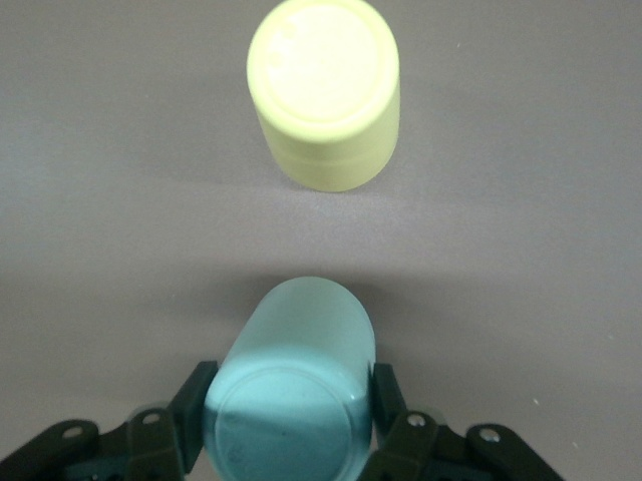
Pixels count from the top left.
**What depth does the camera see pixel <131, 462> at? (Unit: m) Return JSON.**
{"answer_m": 0.091}

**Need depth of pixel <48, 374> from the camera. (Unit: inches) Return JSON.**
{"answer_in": 9.2}

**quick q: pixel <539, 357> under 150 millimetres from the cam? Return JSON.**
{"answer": false}

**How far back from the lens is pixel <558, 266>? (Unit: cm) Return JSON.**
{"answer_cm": 21.4}

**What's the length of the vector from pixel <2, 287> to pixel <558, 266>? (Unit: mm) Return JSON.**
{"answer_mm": 327}

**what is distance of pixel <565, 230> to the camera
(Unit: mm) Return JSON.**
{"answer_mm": 214}

